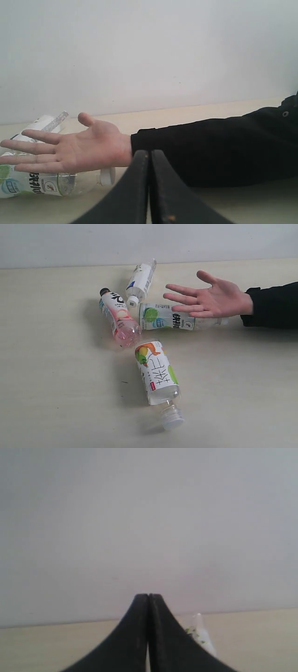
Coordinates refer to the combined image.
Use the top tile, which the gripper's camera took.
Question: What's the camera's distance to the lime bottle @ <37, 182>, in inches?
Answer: 15.0 inches

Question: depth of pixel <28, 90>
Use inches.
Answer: 26.8 inches

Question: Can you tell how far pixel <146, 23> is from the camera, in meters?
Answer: 0.600 meters

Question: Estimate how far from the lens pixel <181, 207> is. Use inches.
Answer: 2.7 inches

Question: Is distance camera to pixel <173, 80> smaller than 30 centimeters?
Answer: no

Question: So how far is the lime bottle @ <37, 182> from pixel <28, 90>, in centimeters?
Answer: 38.4 centimeters

